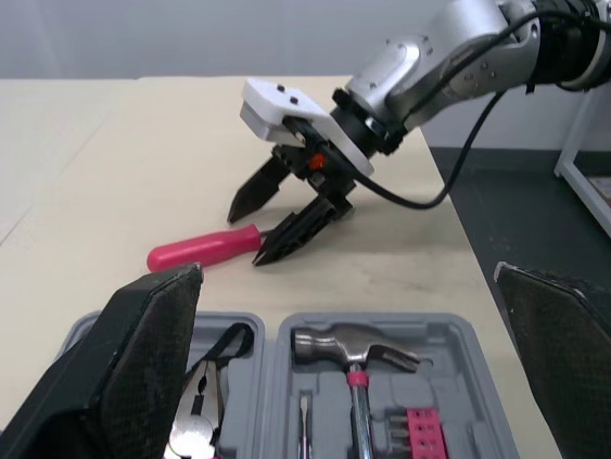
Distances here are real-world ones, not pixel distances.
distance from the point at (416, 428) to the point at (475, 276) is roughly 6 inches
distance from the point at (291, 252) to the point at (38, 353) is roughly 7 inches
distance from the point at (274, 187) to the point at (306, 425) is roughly 7 inches
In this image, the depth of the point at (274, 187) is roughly 14 inches.
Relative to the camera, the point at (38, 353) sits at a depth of 10 inches.
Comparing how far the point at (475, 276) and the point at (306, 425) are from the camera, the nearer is the point at (306, 425).
